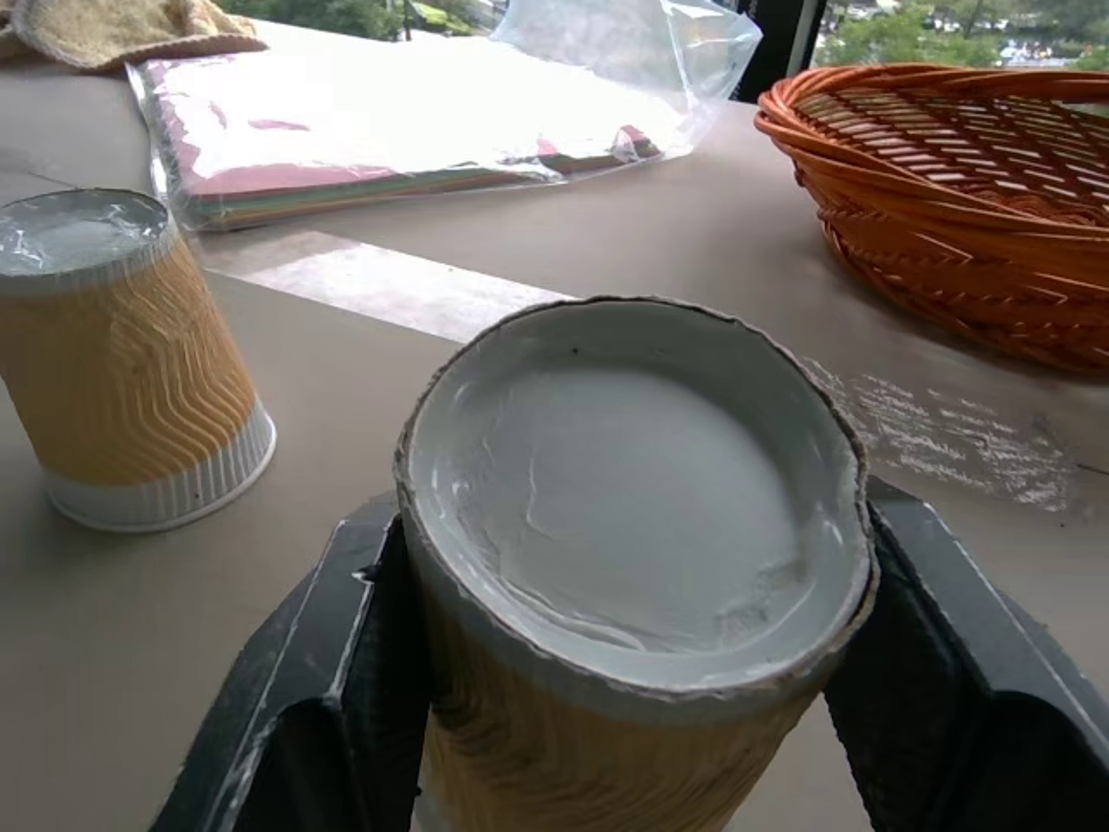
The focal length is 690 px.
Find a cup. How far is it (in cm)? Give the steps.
Position in the image: (141, 411)
Opposite edges: (54, 192), (185, 522)
Apparent size = sqrt((185 - 54)^2 + (522 - 192)^2) = 355 px
True size: about 9.5 cm
Depth = focal length * true size / apparent size = 690 * 9.5 / 355 = 18.5 cm
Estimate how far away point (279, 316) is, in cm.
28.5
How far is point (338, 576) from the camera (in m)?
0.069
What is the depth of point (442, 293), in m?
0.305
